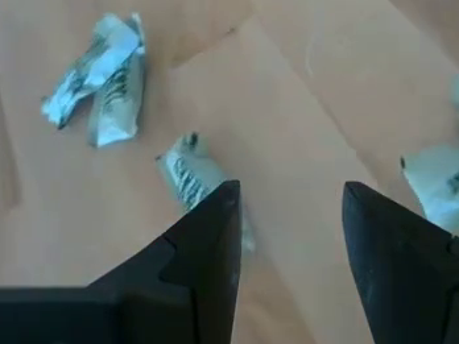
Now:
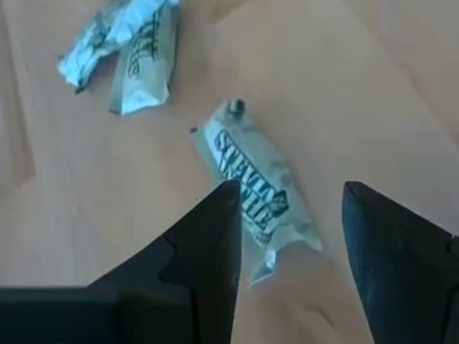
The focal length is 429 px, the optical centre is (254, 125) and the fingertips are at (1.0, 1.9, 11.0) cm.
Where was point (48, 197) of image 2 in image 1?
[34, 220]
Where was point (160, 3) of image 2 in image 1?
[129, 53]
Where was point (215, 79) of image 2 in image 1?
[175, 116]
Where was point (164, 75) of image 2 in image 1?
[133, 113]
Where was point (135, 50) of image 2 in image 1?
[108, 93]
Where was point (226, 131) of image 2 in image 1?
[183, 158]
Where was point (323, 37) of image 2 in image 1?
[262, 79]
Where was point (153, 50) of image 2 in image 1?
[124, 92]
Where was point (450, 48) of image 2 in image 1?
[357, 87]
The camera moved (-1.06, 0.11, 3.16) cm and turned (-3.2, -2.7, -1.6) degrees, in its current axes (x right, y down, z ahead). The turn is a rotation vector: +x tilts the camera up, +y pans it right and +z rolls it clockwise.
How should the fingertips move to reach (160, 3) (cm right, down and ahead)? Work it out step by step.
Same point in image 1: (129, 53)
Lens distortion: small
Without the rotation = (129, 53) rotated by (3.2, 2.7, 1.6) degrees = (152, 26)
Parallax in y = 26 - 3 = 23 px
Pixels from centre = 26 - 125 = -99 px
Depth = (focal length * move down - pixels from centre * move ahead) / parallax = (429 * 0.11 - (-99) * 3.16) / 23 = (47.19 - (-312.84)) / 23 = 360.03 / 23 = 15.7 cm
Right of the camera = (x - centre x) * depth / focal length = (160 - 254) * 15.7 / 429 = -3.4 cm
Down from the camera = (y - centre y) * depth / focal length = (3 - 125) * 15.7 / 429 = -4.5 cm
From the fingertips = (right, down, depth) - fingertips = (-3.4, -4.5, 15.7) - (1.0, 1.9, 11.0) = (-4.4, -6.4, 4.7) cm
Between the fingers? no
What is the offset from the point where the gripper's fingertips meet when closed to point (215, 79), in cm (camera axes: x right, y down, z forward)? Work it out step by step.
Same point in image 1: (175, 116)
Lens distortion: small
Without the rotation = (175, 116) rotated by (3.2, 2.7, 1.6) degrees = (196, 90)
Parallax in x = 196 - 215 = -19 px
Pixels from centre = 196 - 254 = -58 px
Depth = (focal length * move right - pixels from centre * move ahead) / parallax = (429 * (-1.06) - (-58) * 3.16) / (-19) = (-454.74 - (-183.28)) / (-19) = -271.46 / (-19) = 14.3 cm
Right of the camera = (x - centre x) * depth / focal length = (215 - 254) * 14.3 / 429 = -1.3 cm
Down from the camera = (y - centre y) * depth / focal length = (79 - 125) * 14.3 / 429 = -1.5 cm
From the fingertips = (right, down, depth) - fingertips = (-1.3, -1.5, 14.3) - (1.0, 1.9, 11.0) = (-2.3, -3.4, 3.3) cm
Between the fingers? no
